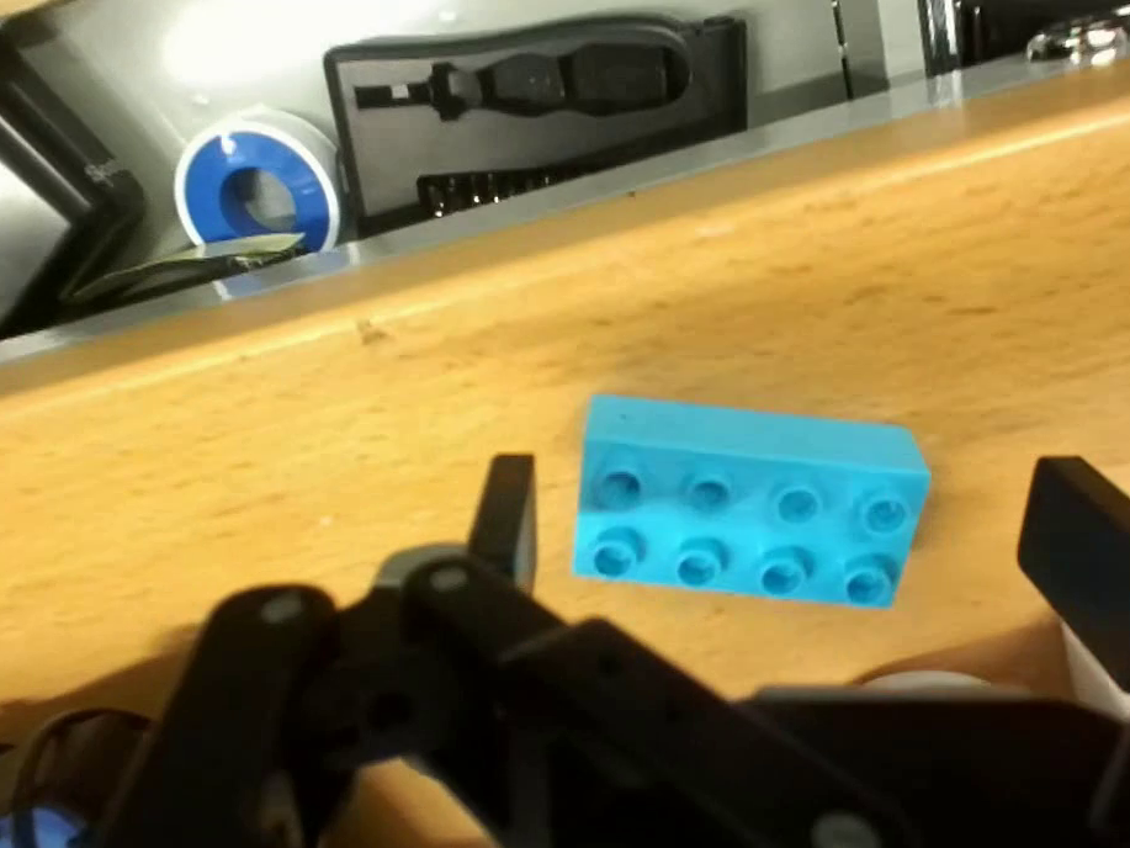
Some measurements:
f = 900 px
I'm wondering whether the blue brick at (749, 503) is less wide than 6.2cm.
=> Yes.
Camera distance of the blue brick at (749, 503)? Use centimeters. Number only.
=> 17.7
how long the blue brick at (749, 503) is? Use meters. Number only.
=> 0.065
